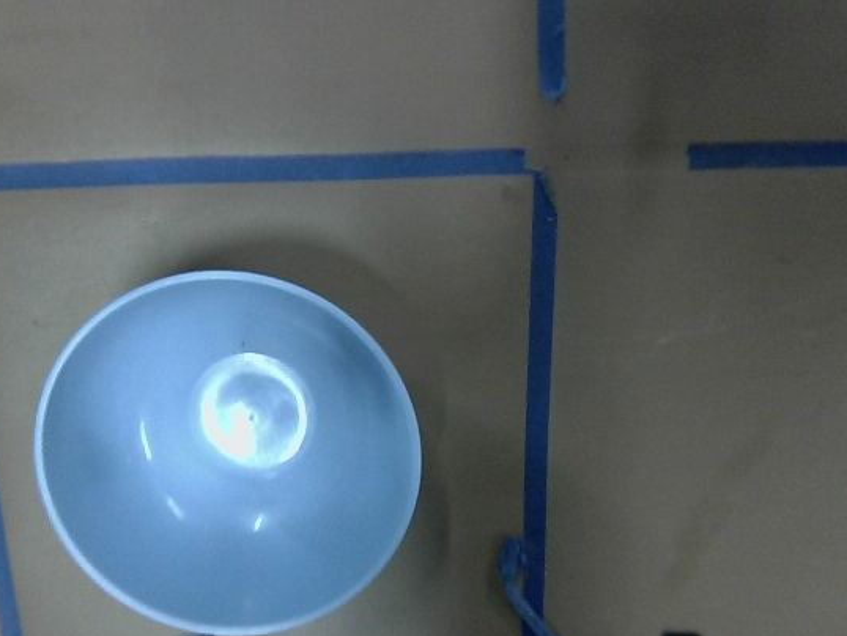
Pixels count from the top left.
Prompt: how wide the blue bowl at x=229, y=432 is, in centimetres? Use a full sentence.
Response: The real-world width of the blue bowl at x=229, y=432 is close to 13.8 cm.

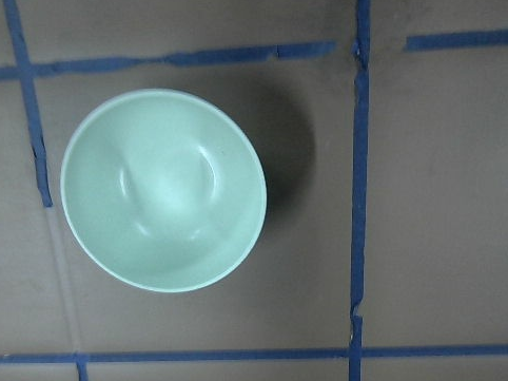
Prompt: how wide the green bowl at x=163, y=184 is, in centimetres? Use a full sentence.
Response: The real-world width of the green bowl at x=163, y=184 is close to 13.7 cm.

